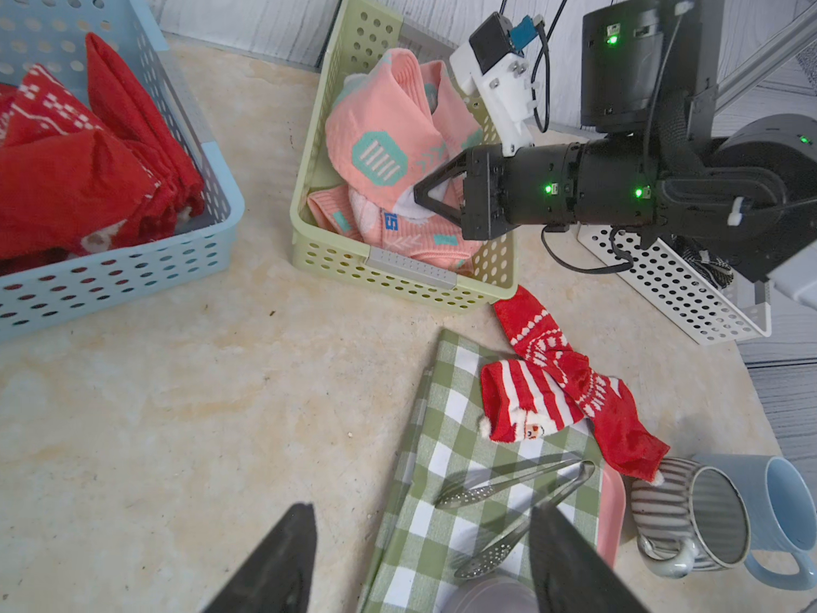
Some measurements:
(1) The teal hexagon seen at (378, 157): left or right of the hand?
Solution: left
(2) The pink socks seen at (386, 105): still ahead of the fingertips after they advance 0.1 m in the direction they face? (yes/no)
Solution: yes
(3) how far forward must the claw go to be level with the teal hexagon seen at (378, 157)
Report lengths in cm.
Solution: about 27.5 cm
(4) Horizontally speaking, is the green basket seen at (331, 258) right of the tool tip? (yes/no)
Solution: no
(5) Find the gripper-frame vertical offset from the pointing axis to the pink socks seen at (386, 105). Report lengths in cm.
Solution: up: 9.1 cm
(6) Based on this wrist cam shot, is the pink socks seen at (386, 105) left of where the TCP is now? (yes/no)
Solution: yes
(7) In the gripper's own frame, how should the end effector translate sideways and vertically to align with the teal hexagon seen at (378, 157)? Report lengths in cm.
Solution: left: 2.9 cm, up: 5.4 cm
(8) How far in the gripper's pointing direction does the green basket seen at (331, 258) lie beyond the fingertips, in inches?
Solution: about 9.0 in
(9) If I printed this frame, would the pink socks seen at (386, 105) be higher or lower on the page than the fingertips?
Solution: higher
